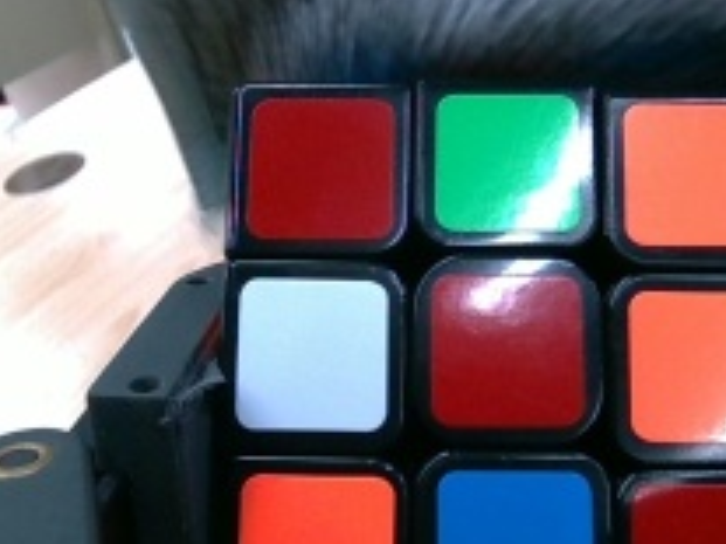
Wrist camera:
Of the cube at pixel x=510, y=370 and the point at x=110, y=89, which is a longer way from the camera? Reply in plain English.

As for the cube at pixel x=510, y=370 and the point at x=110, y=89, the farther away is the point at x=110, y=89.

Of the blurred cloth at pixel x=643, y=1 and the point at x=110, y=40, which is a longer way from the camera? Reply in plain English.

As for the blurred cloth at pixel x=643, y=1 and the point at x=110, y=40, the farther away is the point at x=110, y=40.

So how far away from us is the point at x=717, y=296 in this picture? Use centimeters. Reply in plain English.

The distance from the camera to the point at x=717, y=296 is 7.9cm.

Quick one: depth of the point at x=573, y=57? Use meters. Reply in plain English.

From the viewpoint of this photo, the point at x=573, y=57 is 0.091m away.

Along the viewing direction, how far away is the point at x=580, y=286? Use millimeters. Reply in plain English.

The point at x=580, y=286 is at a depth of 81mm.

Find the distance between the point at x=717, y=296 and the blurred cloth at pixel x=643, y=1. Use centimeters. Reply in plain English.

The point at x=717, y=296 and the blurred cloth at pixel x=643, y=1 sit about 3.8cm from each other.

